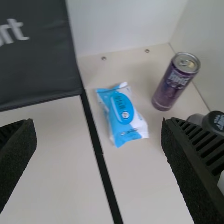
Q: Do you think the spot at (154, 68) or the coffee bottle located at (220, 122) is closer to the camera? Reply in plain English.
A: Going with the coffee bottle located at (220, 122).
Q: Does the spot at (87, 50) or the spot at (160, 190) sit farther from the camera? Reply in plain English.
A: The spot at (87, 50) is the more distant one.
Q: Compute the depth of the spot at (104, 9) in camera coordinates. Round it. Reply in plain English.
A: Close to 0.43 meters.
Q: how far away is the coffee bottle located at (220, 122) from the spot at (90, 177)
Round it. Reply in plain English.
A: Best guess: 0.27 meters.
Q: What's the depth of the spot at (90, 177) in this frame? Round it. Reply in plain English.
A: It's about 0.38 meters away.
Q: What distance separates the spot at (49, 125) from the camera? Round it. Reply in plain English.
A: The spot at (49, 125) sits about 0.43 meters away.
